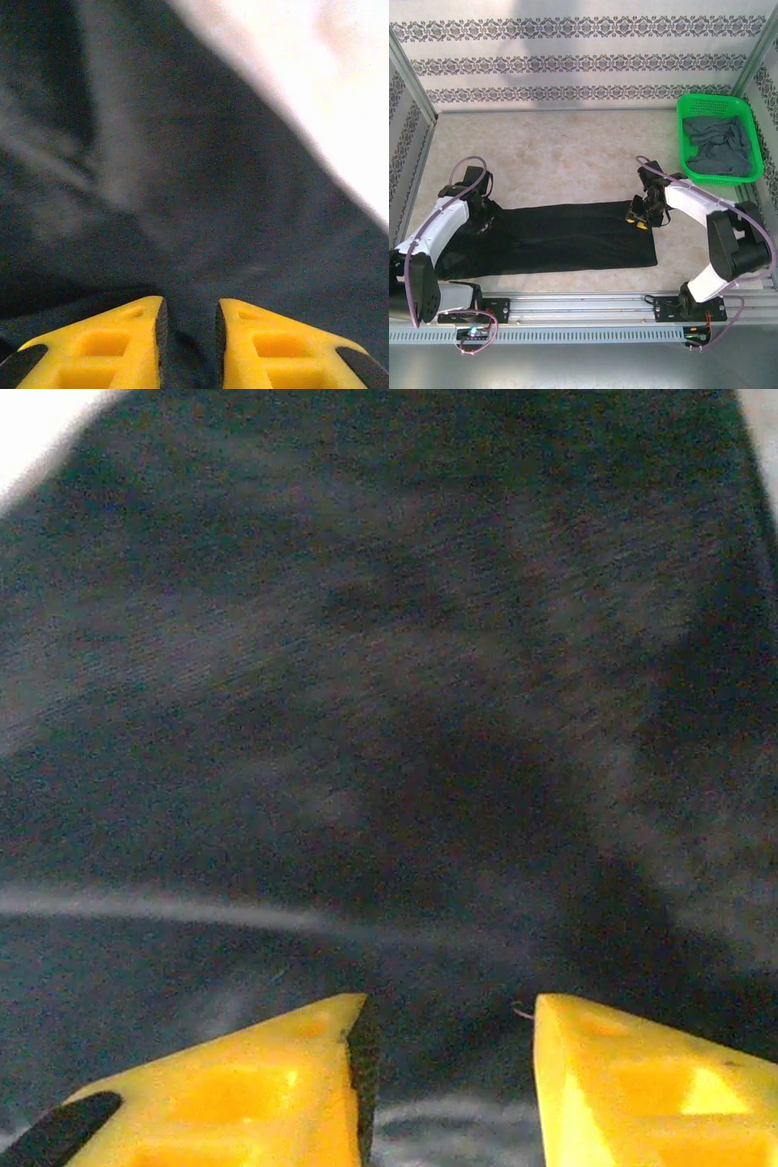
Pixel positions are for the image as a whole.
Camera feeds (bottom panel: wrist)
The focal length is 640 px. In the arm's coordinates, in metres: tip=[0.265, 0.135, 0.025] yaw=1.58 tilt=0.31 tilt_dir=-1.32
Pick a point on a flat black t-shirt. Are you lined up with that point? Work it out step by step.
Flat black t-shirt: at (421, 713)
Where the gripper would land: (484, 945)
Offset right in the picture: about -0.011 m
Offset up in the picture: about 0.040 m
Picture right, in the arm's axes = (cos(yaw), sin(yaw)) = (cos(1.58), sin(1.58)) = (-0.009, 1.000)
Picture up, in the arm's axes = (-sin(yaw), cos(yaw)) = (-1.000, -0.009)
Move = offset right * picture right + offset up * picture up = -0.011 * (-0.009, 1.000) + 0.040 * (-1.000, -0.009) = (-0.040, -0.011) m
Goal = tip + move = (0.265, 0.135) + (-0.040, -0.011) = (0.225, 0.124) m
Distance to move = sqrt((-0.040)^2 + (-0.011)^2) = 0.041 m
Lined up (within 0.02 m)? 0.041 >= 0.02, so no
